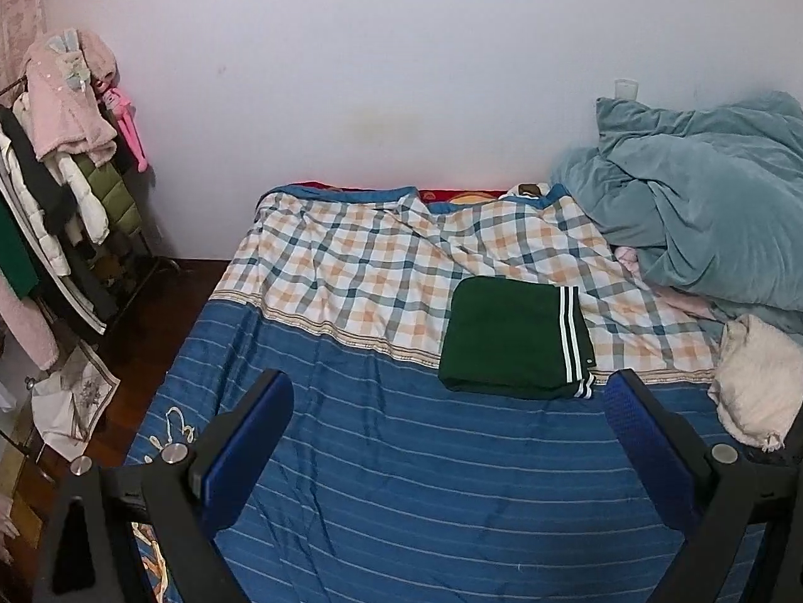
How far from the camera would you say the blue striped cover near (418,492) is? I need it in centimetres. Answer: 57.9 cm.
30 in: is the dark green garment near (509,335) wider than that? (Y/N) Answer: N.
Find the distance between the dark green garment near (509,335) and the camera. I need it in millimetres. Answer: 783 mm.
